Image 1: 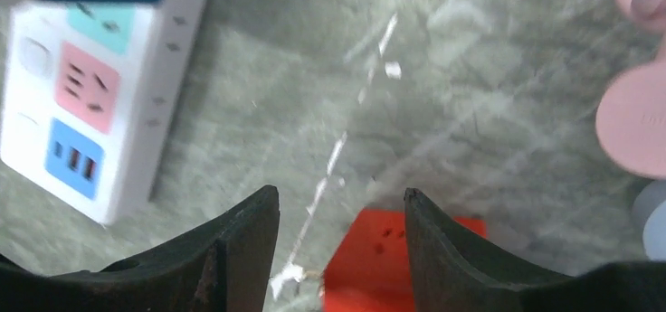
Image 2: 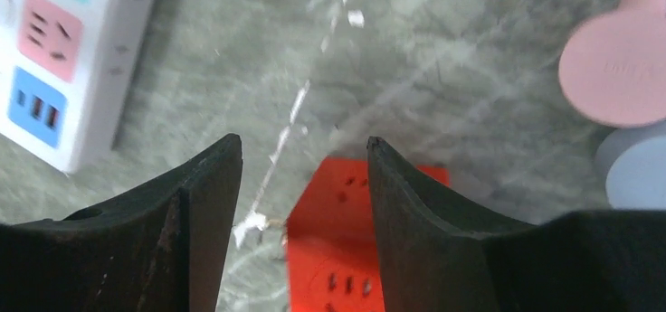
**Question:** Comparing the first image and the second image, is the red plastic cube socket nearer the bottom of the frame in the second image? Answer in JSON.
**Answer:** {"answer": "no"}

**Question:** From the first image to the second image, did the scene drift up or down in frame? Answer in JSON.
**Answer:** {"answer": "up"}

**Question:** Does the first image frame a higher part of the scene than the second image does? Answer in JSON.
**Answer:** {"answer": "yes"}

